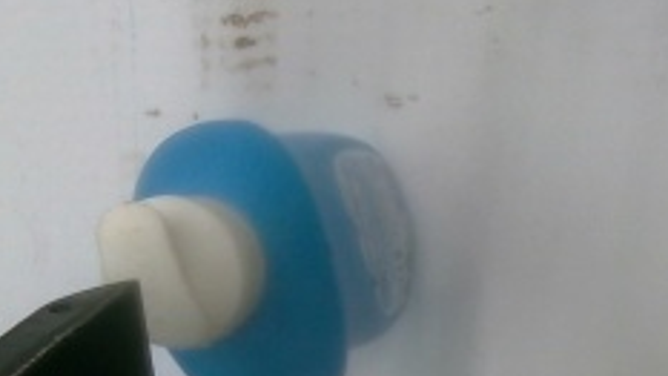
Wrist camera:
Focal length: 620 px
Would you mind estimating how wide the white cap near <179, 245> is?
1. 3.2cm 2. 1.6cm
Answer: 1
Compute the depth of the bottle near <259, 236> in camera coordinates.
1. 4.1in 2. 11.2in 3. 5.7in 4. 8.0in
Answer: 3
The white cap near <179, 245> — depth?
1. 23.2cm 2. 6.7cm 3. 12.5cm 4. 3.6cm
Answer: 3
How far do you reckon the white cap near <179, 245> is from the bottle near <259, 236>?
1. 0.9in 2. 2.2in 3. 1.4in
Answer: 1
